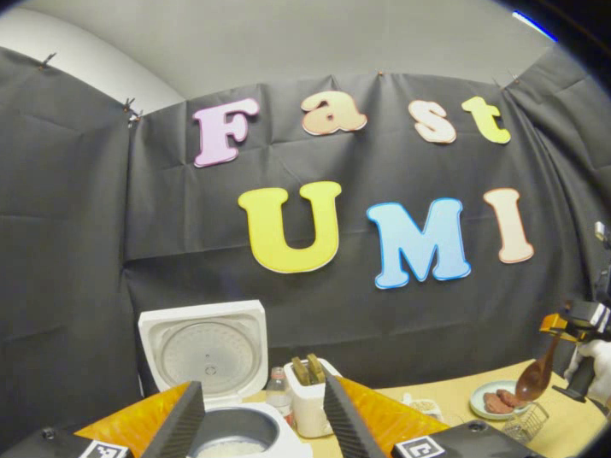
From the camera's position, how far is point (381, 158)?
97.2 cm

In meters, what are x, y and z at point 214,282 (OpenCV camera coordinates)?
(-0.330, 0.218, 0.930)

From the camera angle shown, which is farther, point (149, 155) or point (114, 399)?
point (149, 155)

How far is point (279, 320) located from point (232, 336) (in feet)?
1.387

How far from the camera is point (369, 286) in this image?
2.944ft

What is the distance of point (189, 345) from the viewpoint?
458 millimetres

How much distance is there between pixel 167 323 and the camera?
43.6cm

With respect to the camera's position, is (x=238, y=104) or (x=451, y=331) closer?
(x=451, y=331)

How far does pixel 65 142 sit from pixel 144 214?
0.515 m

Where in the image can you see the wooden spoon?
(534, 377)

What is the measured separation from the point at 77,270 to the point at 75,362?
38.0 centimetres

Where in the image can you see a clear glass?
(524, 421)

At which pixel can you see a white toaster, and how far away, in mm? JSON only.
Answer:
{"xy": [310, 402], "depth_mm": 487}

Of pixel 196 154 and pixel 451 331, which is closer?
pixel 451 331

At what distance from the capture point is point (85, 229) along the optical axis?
2.549ft

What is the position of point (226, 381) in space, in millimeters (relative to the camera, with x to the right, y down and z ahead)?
(-160, 372, 484)

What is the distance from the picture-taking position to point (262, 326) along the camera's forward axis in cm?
50.5

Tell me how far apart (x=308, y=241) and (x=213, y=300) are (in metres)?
0.422

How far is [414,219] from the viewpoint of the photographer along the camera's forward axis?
0.924 metres

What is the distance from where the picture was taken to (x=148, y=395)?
0.819m

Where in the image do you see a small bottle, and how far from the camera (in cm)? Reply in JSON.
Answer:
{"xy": [276, 385], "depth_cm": 53.5}
